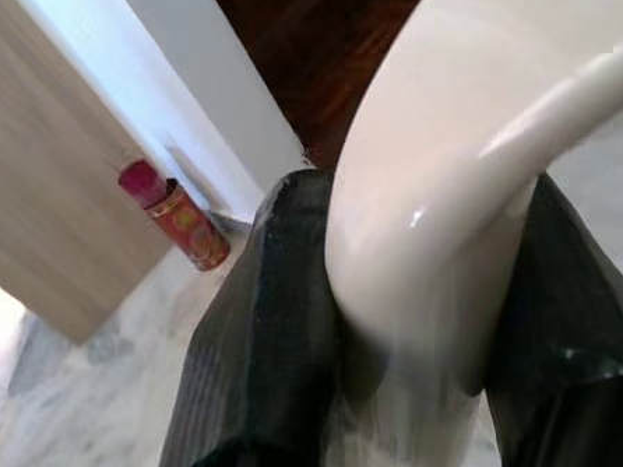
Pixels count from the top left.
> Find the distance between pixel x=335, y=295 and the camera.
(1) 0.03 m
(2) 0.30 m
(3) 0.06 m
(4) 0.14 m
3
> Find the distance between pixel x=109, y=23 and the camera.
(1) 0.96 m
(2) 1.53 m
1
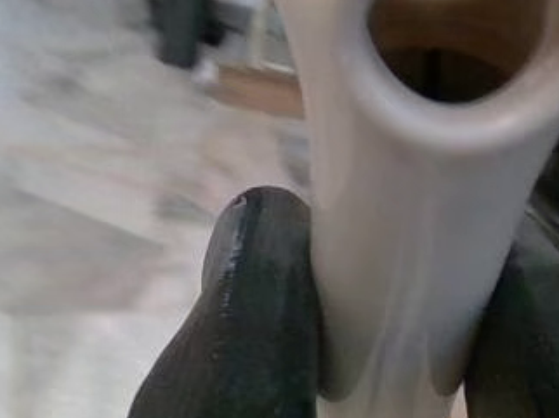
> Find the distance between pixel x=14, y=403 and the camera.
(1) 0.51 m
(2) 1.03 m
2
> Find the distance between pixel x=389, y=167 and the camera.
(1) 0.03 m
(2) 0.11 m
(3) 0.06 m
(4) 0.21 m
3
